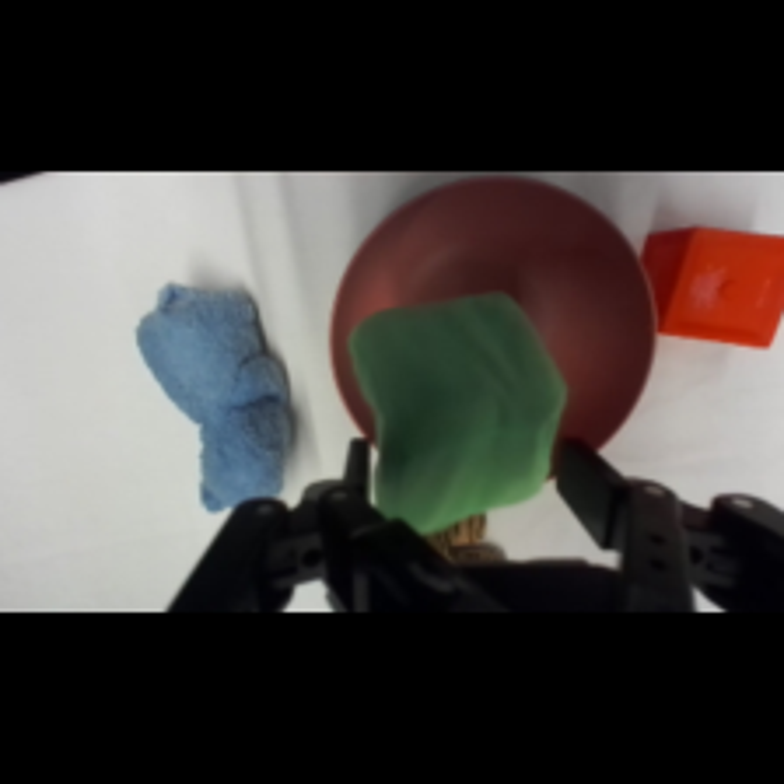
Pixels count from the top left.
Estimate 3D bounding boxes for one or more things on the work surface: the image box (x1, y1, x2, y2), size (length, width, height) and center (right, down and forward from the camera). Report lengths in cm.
1. blue cloth: [136, 284, 290, 511]; [14.2, 6.9, 7.1]; [-11.3, -0.2, 28.8] cm

